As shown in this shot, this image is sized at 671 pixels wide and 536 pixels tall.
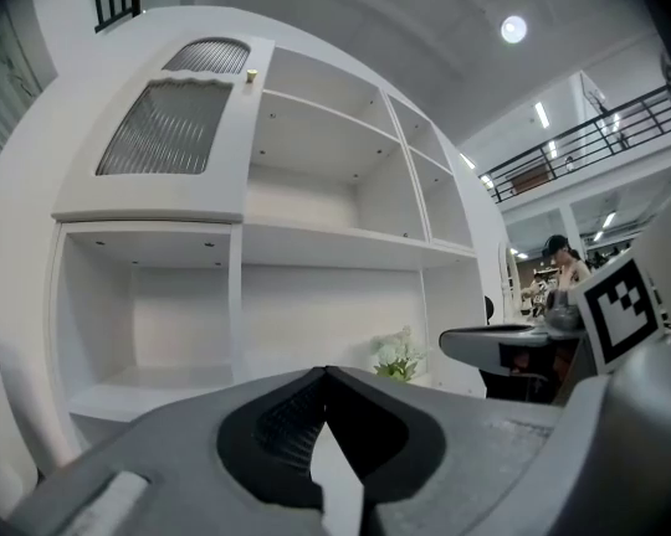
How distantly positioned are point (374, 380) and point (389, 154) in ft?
2.009

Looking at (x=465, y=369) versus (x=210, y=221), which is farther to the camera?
(x=465, y=369)

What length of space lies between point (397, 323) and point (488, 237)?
1385 mm

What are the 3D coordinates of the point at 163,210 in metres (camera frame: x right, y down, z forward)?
(-0.208, -0.073, 0.174)

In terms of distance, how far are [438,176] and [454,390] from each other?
0.811 metres

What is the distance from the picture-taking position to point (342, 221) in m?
0.618

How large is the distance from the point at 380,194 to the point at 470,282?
1.401 ft

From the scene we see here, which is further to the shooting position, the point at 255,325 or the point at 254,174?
the point at 254,174

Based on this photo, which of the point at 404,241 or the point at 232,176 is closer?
the point at 232,176

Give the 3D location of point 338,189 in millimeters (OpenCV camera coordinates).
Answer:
(12, -281, 641)

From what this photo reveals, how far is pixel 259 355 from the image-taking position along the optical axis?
421 mm

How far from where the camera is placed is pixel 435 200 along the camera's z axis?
684mm

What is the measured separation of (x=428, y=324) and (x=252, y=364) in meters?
0.664

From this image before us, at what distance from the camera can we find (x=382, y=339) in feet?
1.471

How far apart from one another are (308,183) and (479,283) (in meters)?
0.658

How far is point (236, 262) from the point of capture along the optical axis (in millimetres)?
222

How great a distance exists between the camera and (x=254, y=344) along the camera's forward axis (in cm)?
42.2

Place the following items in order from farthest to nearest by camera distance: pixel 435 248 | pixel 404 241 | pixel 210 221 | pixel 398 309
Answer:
pixel 398 309, pixel 435 248, pixel 404 241, pixel 210 221

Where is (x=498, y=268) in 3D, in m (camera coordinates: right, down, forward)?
(1.425, -0.008, 1.352)

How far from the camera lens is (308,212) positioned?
1.856 ft

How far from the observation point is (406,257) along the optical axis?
492mm

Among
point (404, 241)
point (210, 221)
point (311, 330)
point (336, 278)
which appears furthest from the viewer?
point (336, 278)

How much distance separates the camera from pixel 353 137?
0.452 meters
